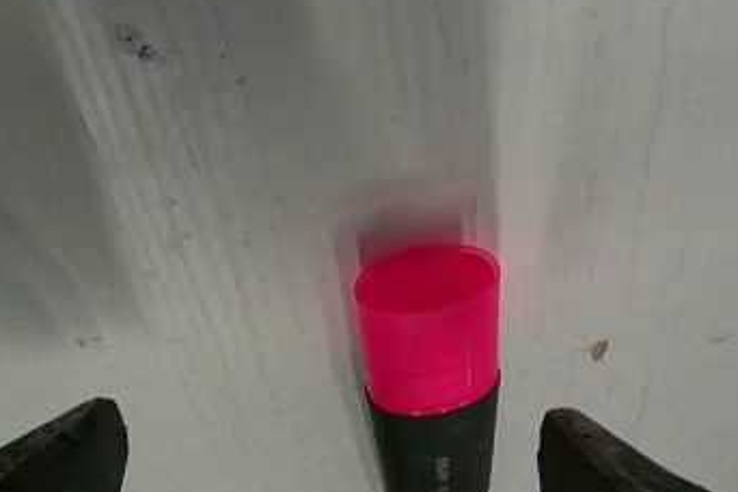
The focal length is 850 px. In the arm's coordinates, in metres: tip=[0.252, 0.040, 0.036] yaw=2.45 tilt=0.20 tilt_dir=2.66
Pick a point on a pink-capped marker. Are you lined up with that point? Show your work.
Pink-capped marker: at (428, 296)
Spot straight below the gripper: (305, 316)
Offset right in the image: about 0.020 m
Offset up in the image: about 0.015 m
Image right, in the arm's axes = (cos(yaw), sin(yaw)) = (cos(2.45), sin(2.45)) = (-0.770, 0.638)
Image up, in the arm's axes = (-sin(yaw), cos(yaw)) = (-0.638, -0.770)
Move = offset right * image right + offset up * image up = 0.020 * (-0.770, 0.638) + 0.015 * (-0.638, -0.770) = (-0.025, 0.001) m
Goal = tip + move = (0.252, 0.040) + (-0.025, 0.001) = (0.227, 0.041) m
Length of the move = sqrt((-0.025)^2 + 0.001^2) = 0.025 m
Lined up (within 0.02 m)? 0.025 >= 0.02, so no
